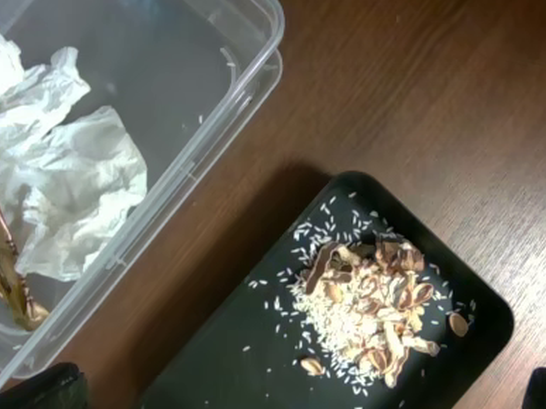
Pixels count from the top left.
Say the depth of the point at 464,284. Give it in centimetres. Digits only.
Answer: 35.7
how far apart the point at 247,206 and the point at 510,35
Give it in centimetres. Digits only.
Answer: 26.3
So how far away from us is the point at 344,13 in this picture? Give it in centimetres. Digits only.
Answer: 37.1
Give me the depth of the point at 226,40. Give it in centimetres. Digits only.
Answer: 36.4
